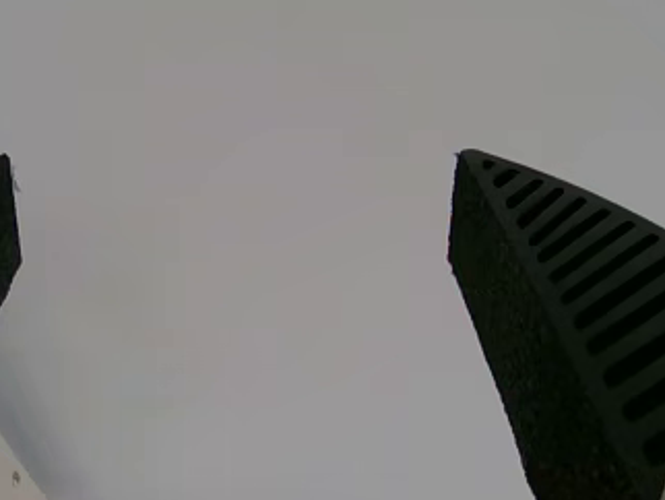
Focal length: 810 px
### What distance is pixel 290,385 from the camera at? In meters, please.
0.773 m or so.

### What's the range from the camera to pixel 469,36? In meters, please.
Depth: 0.500 m.

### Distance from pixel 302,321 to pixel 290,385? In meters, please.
It's about 0.095 m.

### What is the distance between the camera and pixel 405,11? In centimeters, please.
The camera is 48.6 cm from pixel 405,11.

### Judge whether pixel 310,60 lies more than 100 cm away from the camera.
No

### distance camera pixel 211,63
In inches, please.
Around 20.4 in.

